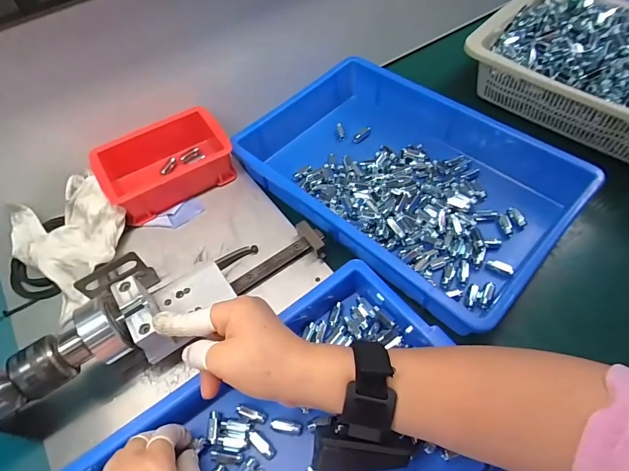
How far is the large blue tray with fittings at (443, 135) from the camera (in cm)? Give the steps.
Opposite edges: (270, 111), (519, 296)
Actual span: about 38.4 cm
Span in the image = sqrt((519 - 270)^2 + (296 - 111)^2) = 310 px
Focal length: about 380 px
Depth = focal length * actual span / span in the image = 380 * 38.4 / 310 = 47.1 cm
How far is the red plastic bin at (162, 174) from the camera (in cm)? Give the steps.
Opposite edges: (103, 193), (226, 135)
Actual span: about 16.9 cm
Span in the image = sqrt((226 - 103)^2 + (193 - 135)^2) = 136 px
Depth = focal length * actual span / span in the image = 380 * 16.9 / 136 = 47.2 cm
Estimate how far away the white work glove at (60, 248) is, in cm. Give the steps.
Opposite edges: (12, 204), (82, 305)
Actual span: about 13.8 cm
Span in the image = sqrt((82 - 12)^2 + (305 - 204)^2) = 123 px
Depth = focal length * actual span / span in the image = 380 * 13.8 / 123 = 42.6 cm
